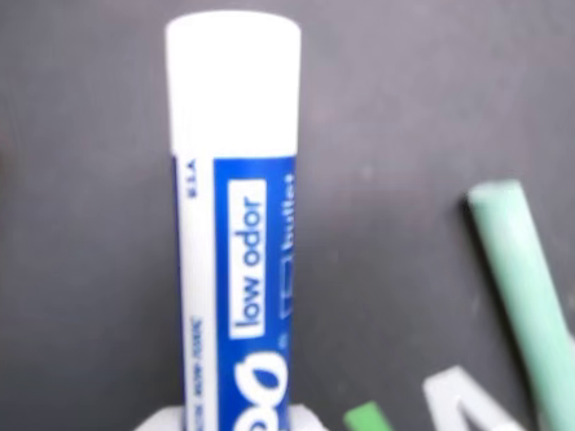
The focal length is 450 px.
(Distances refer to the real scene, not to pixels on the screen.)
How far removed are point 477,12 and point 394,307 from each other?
0.211 ft

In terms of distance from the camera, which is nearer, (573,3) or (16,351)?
(573,3)

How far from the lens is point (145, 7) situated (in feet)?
0.312

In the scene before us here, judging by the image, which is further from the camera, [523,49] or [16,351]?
[16,351]

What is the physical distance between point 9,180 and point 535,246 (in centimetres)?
12.0

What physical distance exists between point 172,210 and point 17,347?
0.204ft

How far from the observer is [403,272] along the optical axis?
0.346 feet

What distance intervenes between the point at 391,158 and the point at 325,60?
0.082 feet

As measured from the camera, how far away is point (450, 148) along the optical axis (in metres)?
0.098

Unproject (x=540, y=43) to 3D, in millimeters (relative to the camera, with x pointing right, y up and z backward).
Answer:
(49, 33, -91)

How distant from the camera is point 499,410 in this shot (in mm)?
112

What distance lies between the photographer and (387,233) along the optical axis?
10.3 centimetres

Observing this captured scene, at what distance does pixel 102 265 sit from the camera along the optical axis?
0.112 m

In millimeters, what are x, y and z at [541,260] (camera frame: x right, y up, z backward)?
(51, -9, -95)

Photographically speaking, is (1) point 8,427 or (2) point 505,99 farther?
(1) point 8,427

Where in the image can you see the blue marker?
(236, 276)

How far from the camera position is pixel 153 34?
97 millimetres

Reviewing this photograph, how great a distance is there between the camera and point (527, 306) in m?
0.096
